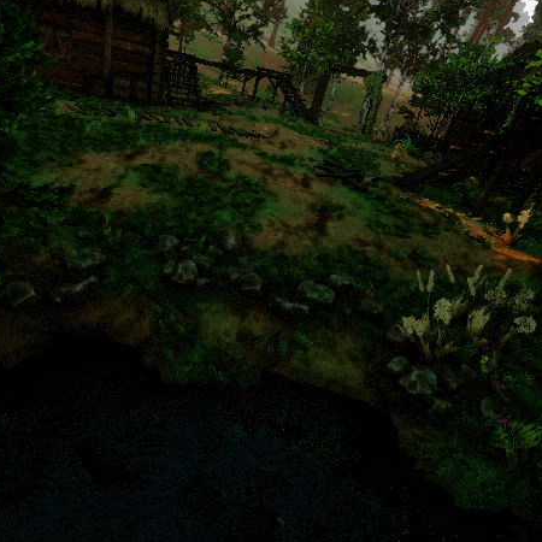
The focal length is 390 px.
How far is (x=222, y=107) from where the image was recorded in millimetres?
18916

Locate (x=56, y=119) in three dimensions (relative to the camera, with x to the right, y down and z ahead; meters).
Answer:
(-2.84, -2.00, 4.81)

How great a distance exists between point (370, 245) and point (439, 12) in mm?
30103

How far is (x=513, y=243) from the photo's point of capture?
8.14m

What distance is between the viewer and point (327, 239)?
754 centimetres

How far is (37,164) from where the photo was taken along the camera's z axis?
24.0ft

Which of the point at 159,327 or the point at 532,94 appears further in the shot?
the point at 532,94

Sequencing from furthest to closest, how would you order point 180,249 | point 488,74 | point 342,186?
point 488,74 → point 342,186 → point 180,249

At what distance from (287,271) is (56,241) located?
346cm

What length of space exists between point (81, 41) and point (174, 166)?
937 centimetres

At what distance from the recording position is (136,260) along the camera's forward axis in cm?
558

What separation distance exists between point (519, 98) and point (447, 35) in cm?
2074

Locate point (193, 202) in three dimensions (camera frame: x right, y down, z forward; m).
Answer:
(-1.55, -1.35, 7.46)

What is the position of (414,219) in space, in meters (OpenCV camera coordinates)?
(3.05, -1.12, 8.57)

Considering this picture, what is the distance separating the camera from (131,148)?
9130mm

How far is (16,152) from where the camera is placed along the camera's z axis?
9.69ft

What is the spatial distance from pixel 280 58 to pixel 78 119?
42774mm

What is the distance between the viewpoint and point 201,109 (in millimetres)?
17505

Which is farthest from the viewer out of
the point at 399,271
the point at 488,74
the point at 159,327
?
the point at 488,74

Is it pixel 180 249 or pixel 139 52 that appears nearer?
pixel 180 249

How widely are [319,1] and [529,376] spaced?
42190mm

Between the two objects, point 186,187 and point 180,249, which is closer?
point 180,249

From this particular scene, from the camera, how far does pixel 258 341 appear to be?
4990 mm
